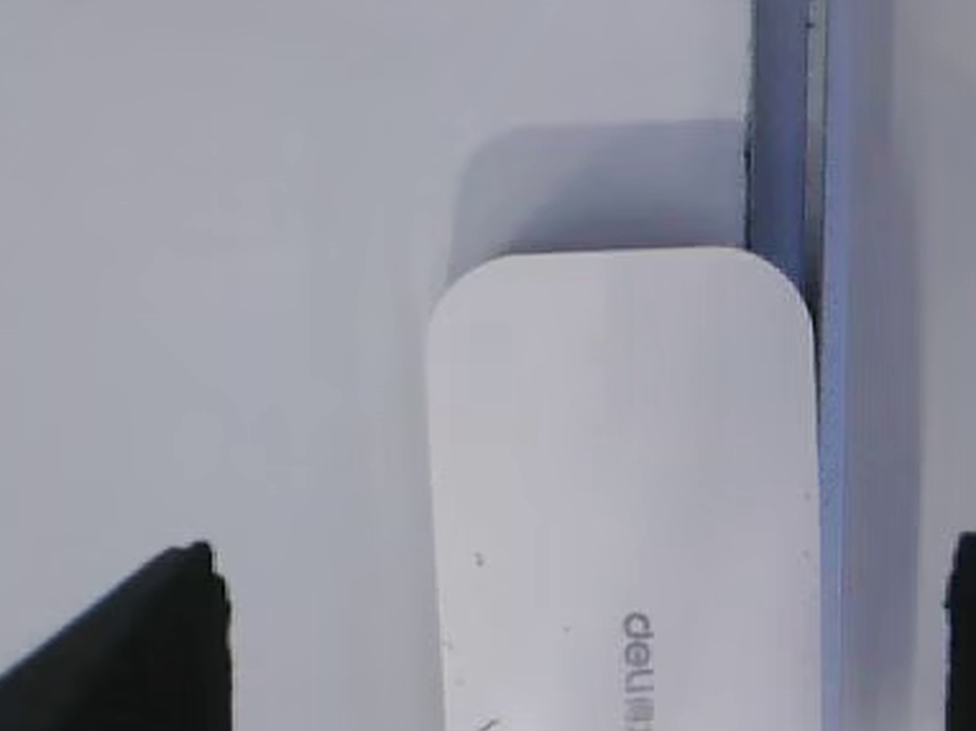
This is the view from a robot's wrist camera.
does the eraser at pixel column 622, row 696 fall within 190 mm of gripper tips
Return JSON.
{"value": true}
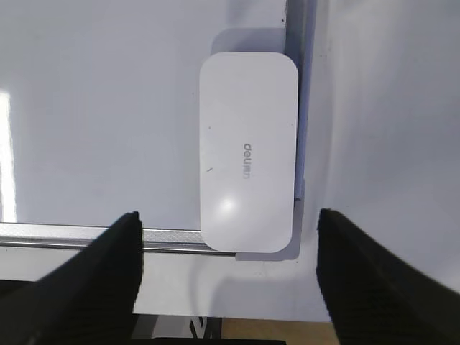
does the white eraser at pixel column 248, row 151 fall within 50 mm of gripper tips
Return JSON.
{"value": false}
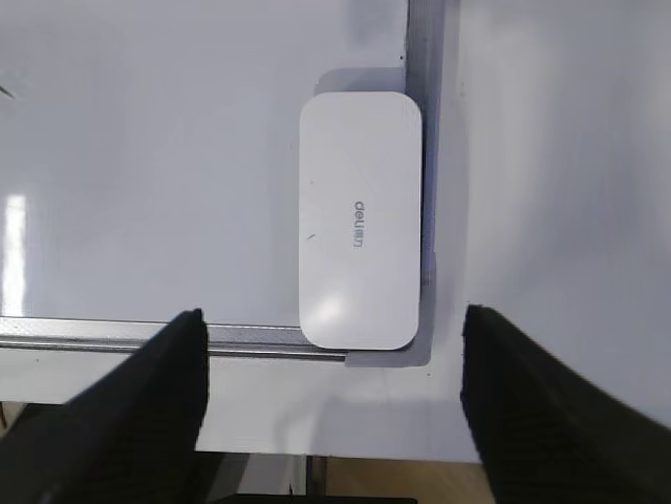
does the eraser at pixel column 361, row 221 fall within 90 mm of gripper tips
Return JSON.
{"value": false}
